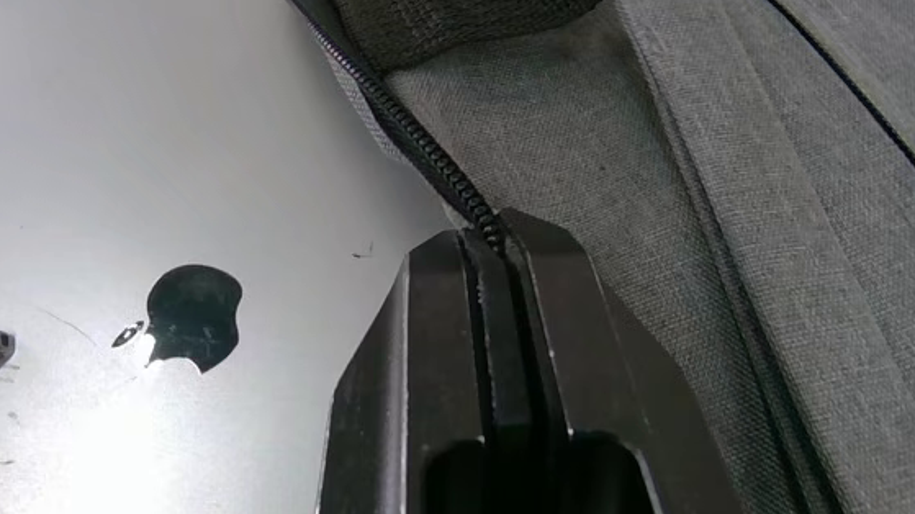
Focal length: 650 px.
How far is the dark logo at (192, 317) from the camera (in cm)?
15.2
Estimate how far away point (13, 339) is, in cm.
14.6
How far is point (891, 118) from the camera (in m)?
0.111
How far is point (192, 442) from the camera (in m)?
0.127
